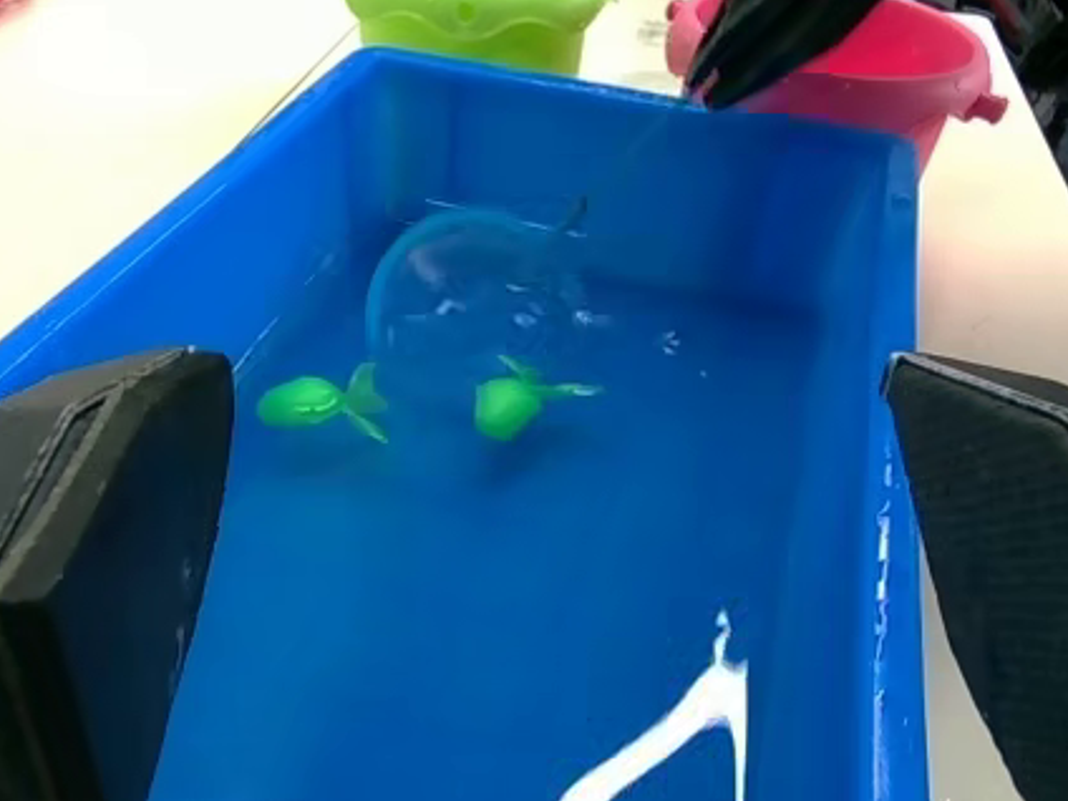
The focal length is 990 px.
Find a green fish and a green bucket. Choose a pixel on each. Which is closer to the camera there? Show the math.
Green fish: at (308, 399), depth ≈ 28.6 cm
Green bucket: at (437, 8), depth ≈ 36.8 cm
Comparison: 28.6 < 36.8
Closer to the camera: green fish
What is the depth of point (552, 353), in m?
0.32
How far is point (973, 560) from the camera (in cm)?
8.2
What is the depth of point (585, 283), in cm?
35.3
